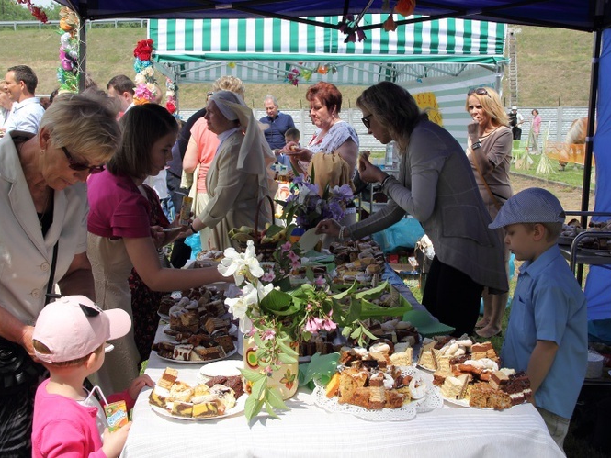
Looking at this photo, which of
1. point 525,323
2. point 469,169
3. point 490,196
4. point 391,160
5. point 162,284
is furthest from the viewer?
point 391,160

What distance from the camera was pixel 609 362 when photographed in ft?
10.9

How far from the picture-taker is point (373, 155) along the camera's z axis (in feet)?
68.1

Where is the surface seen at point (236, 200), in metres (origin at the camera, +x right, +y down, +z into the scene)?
(-0.43, -0.18, 3.95)

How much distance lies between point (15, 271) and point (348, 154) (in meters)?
3.41

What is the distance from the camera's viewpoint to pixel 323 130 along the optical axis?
211 inches

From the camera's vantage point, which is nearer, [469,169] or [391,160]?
[469,169]

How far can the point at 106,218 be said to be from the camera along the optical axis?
2.53 meters

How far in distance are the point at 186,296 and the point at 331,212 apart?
1.26m

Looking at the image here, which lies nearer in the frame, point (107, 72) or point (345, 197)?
point (345, 197)

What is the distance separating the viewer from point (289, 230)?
115 inches

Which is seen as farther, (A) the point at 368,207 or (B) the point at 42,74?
(B) the point at 42,74

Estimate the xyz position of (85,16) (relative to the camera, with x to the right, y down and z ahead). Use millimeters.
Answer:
(-1416, -1369, 4057)

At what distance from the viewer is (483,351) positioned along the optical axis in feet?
6.19

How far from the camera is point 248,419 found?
1.55 metres

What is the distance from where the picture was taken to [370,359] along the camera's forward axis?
183 cm

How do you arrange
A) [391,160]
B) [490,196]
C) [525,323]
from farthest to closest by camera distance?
[391,160]
[490,196]
[525,323]

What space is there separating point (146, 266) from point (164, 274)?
0.26 feet

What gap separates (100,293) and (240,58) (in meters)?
5.71

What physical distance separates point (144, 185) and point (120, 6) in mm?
1891

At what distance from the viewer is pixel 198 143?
5770 millimetres

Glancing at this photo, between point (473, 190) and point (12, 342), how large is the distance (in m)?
2.06

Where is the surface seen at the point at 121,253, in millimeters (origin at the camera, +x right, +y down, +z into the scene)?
(-757, 102, 2594)
